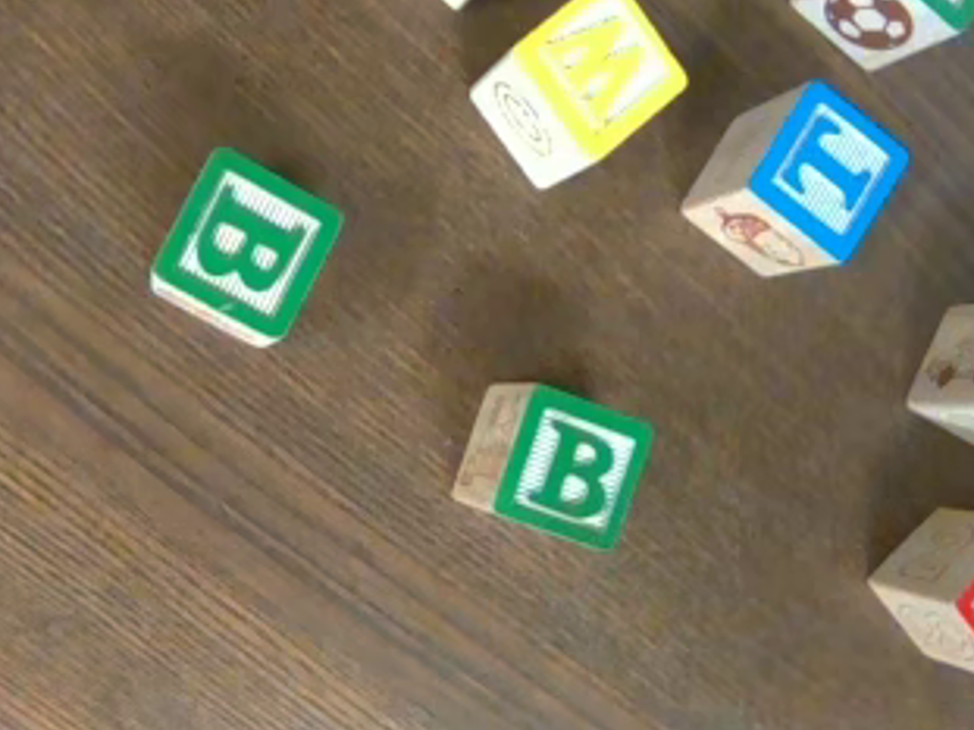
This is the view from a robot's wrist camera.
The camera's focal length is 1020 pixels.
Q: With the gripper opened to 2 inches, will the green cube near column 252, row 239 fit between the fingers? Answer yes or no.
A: yes
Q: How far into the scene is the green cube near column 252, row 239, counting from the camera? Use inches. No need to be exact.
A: 8 inches
